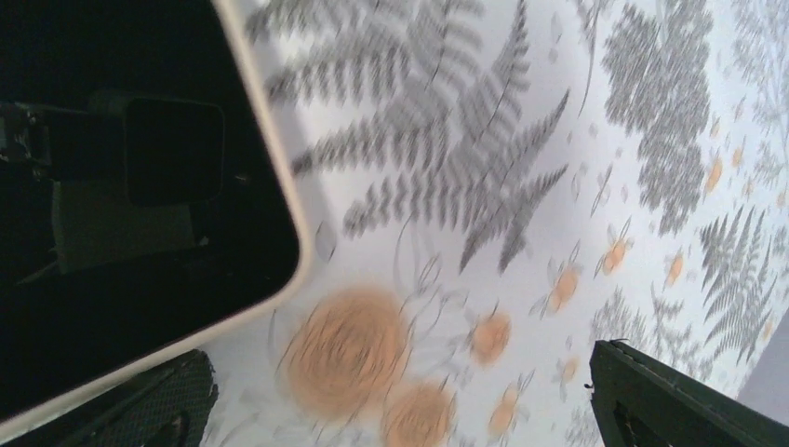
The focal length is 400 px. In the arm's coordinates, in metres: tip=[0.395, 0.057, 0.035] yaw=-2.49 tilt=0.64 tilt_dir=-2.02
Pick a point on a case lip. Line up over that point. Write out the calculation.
Case lip: pixel (53, 405)
Where the gripper would land: (354, 330)
Error right in the picture ≈ -0.070 m
Error up in the picture ≈ -0.001 m
Picture right, in the arm's axes = (cos(yaw), sin(yaw)) = (cos(-2.49), sin(-2.49)) = (-0.795, -0.606)
Picture up, in the arm's axes = (-sin(yaw), cos(yaw)) = (0.606, -0.795)
Move = error right × picture right + error up × picture up = -0.070 × (-0.795, -0.606) + (-0.001) × (0.606, -0.795) = (0.055, 0.043) m
New position = tip + move = (0.395, 0.057) + (0.055, 0.043) = (0.450, 0.100) m
Distance to move = √(0.055² + 0.043²) = 0.070 m
Lined up already (within 0.02 m)? 0.070 ≥ 0.02, so no
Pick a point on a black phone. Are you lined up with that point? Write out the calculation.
Black phone: pixel (149, 239)
Where the gripper would land: (354, 330)
Error right in the picture ≈ -0.049 m
Error up in the picture ≈ 0.033 m
Picture right, in the arm's axes = (cos(yaw), sin(yaw)) = (cos(-2.49), sin(-2.49)) = (-0.795, -0.606)
Picture up, in the arm's axes = (-sin(yaw), cos(yaw)) = (0.606, -0.795)
Move = error right × picture right + error up × picture up = -0.049 × (-0.795, -0.606) + 0.033 × (0.606, -0.795) = (0.059, 0.003) m
New position = tip + move = (0.395, 0.057) + (0.059, 0.003) = (0.454, 0.060) m
Distance to move = √(0.059² + 0.003²) = 0.059 m
Lined up (within 0.02 m)? 0.059 ≥ 0.02, so no
